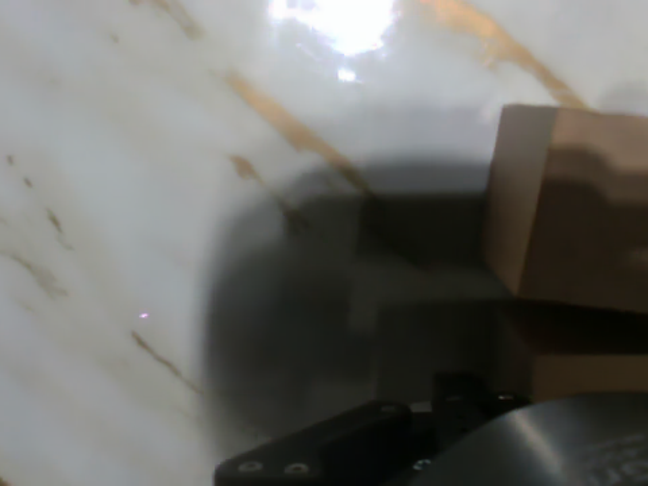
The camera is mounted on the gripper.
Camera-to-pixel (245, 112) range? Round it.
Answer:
roughly 23 centimetres
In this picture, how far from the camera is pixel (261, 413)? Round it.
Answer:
roughly 26 centimetres
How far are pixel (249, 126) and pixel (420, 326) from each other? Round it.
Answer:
roughly 10 centimetres
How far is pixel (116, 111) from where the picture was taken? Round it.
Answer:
roughly 23 centimetres
